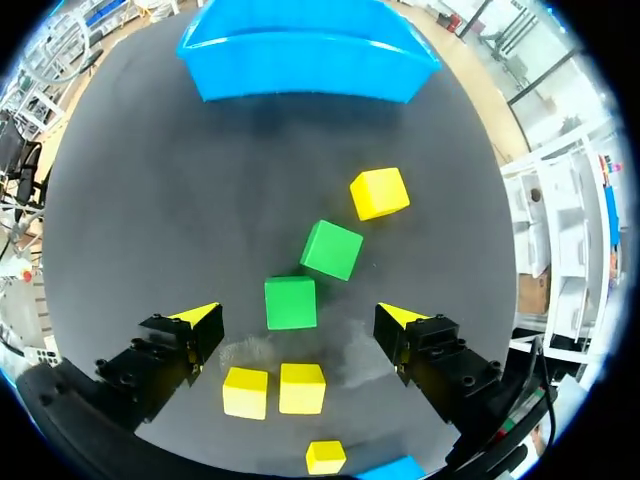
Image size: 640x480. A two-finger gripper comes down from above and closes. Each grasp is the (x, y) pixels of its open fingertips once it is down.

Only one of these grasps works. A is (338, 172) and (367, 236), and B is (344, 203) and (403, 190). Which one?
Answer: B

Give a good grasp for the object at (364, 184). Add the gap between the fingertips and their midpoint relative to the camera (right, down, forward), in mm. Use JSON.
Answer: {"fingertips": [[361, 166], [387, 228]], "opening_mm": 51, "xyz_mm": [50, -27, 150]}

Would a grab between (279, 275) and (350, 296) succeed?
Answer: No

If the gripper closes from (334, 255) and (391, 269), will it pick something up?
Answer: No

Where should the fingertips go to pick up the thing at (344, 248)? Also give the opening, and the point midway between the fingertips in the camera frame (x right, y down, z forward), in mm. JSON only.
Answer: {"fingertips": [[293, 239], [362, 264]], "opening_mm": 51, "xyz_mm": [15, 13, 142]}

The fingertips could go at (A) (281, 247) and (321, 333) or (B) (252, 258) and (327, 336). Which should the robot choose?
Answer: B

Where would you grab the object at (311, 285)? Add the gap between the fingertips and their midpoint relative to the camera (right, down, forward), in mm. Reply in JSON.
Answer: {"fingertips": [[253, 299], [329, 296]], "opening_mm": 51, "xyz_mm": [-11, 44, 137]}

